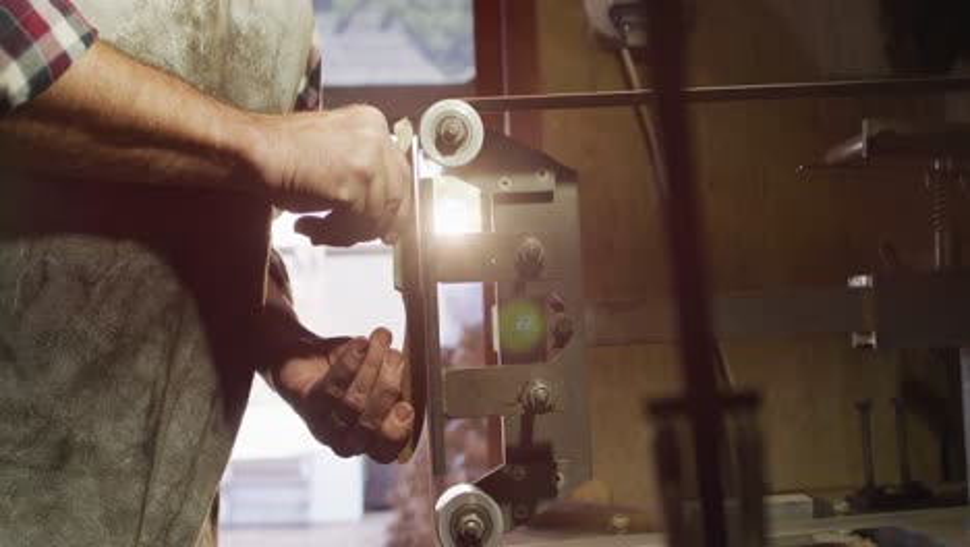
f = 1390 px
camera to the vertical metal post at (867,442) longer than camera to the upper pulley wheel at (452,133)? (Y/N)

Y.

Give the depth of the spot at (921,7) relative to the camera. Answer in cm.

158.6

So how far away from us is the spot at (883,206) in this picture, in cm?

159.5

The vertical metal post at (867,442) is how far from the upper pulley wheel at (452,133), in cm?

65.2

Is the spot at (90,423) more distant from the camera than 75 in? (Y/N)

N.

